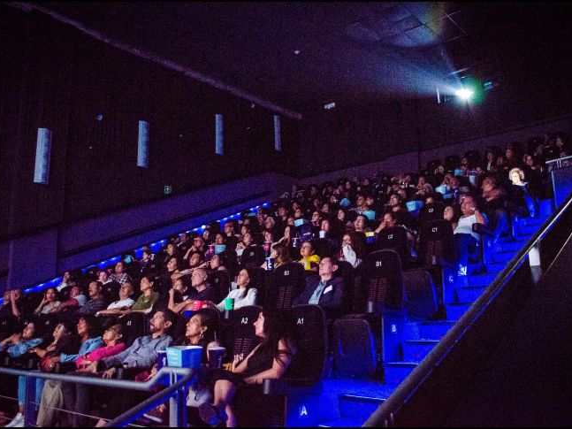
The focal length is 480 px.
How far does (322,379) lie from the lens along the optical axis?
2666mm

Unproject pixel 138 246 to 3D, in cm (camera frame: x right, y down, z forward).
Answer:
(-257, 55, 843)

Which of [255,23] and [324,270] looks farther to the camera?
[255,23]

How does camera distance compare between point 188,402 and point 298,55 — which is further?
point 298,55

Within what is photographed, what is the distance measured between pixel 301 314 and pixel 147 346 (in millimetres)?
1361

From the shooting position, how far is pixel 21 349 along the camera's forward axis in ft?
14.9

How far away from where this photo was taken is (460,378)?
1.87 m

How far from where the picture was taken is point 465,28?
7.86 meters

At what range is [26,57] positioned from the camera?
7.36 metres

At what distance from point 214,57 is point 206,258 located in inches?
170

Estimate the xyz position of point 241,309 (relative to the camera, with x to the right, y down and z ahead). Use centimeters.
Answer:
(-31, 66, 335)

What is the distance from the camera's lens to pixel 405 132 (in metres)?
10.2

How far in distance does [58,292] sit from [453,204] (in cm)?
486

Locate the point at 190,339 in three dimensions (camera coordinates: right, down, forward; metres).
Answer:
(-0.66, 0.87, 3.36)

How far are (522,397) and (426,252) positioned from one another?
2.08m

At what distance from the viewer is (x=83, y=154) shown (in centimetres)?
783

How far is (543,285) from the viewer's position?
254 centimetres

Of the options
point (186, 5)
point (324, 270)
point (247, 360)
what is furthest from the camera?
point (186, 5)

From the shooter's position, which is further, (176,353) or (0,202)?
(0,202)

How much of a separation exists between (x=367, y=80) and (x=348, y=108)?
1.51 metres

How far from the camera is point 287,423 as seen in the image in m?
2.36

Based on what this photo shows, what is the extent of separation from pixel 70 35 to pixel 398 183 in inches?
228

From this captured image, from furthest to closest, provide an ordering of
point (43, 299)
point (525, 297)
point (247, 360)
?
point (43, 299) > point (247, 360) > point (525, 297)
